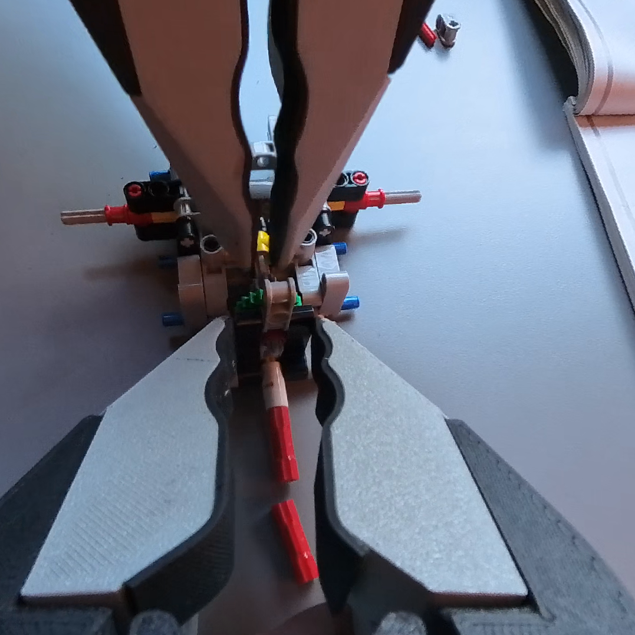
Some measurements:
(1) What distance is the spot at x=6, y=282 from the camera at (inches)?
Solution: 6.9 inches
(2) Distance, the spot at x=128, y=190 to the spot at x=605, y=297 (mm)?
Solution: 183 millimeters
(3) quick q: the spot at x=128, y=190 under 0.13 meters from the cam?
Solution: no
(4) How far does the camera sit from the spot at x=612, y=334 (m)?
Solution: 0.190 meters
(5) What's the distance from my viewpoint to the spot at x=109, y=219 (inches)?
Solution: 6.7 inches
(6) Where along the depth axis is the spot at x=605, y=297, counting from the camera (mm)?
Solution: 197 millimeters
